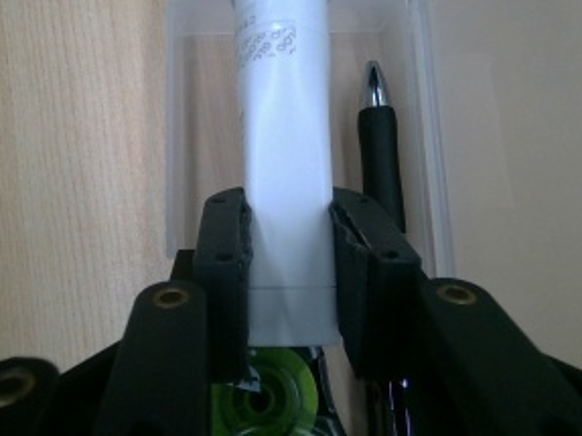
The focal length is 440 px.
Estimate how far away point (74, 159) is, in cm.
14.1
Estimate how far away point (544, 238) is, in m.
0.140
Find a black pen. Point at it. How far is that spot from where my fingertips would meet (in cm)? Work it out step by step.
Where the fingertips would meet: pixel (283, 218), depth ≈ 11.2 cm
Black pen: pixel (376, 120), depth ≈ 13.5 cm
Forward = object depth − fingertip depth = 13.5 − 11.2 = 2.3 cm
Right of the fingertips ≈ 3.0 cm
Down from the fingertips ≈ -2.9 cm
Distance = √(forward² + right² + down²) = √(2.3² + 3.0² + (-2.9)²) = 4.8 cm
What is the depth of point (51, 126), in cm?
14.3
